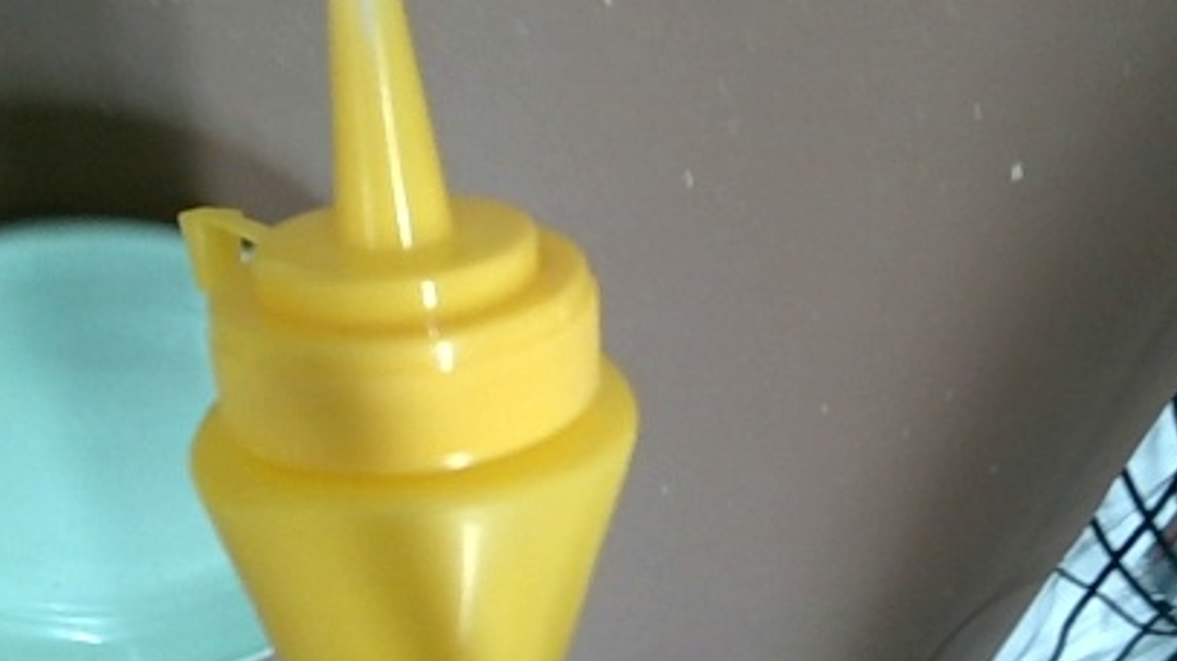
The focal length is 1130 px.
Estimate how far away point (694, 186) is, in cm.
35.8
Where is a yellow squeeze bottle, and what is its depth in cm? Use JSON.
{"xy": [421, 421], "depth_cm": 12.5}
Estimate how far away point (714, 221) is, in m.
0.370
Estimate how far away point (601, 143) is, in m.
0.336
